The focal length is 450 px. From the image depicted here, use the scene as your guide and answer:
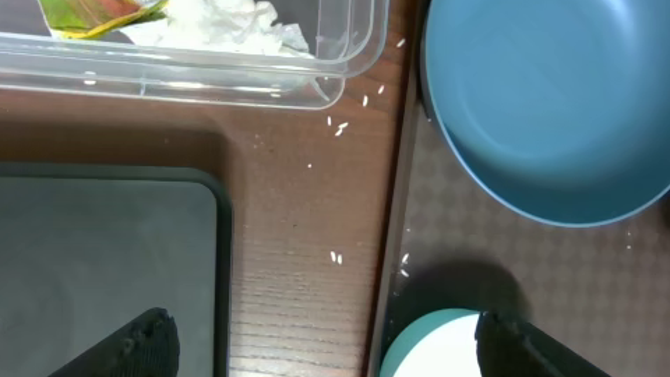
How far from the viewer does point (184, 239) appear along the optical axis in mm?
272

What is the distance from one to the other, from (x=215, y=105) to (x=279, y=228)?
0.282 feet

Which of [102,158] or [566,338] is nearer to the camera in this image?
[102,158]

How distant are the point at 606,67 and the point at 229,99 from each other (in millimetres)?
262

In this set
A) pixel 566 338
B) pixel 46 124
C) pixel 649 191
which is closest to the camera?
pixel 46 124

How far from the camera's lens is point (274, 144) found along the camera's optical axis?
28.3 centimetres

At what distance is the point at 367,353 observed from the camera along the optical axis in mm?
305

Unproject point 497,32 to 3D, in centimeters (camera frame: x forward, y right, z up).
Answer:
(30.5, 11.0, 10.5)

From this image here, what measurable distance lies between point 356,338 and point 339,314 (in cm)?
2.0

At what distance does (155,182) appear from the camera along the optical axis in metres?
0.27

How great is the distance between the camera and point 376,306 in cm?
30.4

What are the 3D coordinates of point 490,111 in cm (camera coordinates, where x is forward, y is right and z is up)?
(30.8, 10.5, 5.3)

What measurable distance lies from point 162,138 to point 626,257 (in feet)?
1.11

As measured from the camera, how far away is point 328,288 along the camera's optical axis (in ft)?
0.97

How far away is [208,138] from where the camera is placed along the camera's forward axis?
0.27 meters

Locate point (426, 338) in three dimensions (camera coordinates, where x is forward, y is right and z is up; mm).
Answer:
(276, 55, -90)

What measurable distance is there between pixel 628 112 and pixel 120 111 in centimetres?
33.8

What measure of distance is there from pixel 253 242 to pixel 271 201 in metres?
0.03

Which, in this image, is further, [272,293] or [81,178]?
[272,293]

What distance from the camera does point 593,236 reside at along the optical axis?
0.33 meters

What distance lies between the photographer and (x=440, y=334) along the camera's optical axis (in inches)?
10.95

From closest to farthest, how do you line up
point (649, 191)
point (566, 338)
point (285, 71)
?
1. point (285, 71)
2. point (649, 191)
3. point (566, 338)

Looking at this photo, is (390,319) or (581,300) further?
(581,300)
